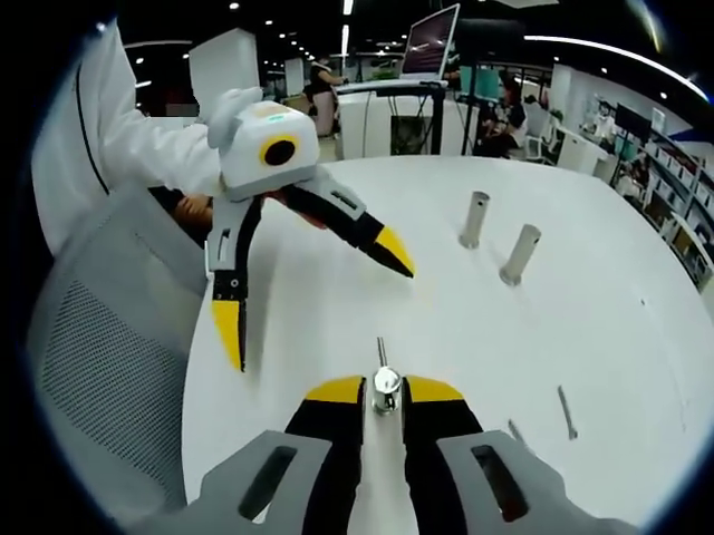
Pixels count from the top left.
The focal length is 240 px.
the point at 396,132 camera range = 1744 mm
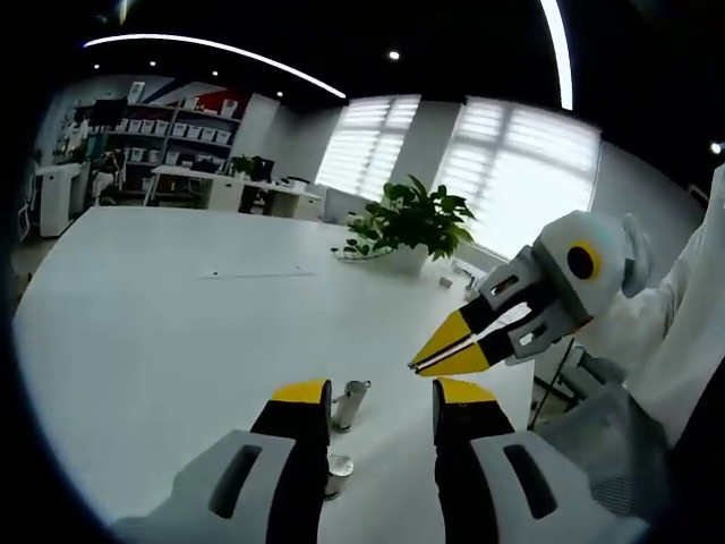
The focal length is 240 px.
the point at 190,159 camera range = 3137 mm
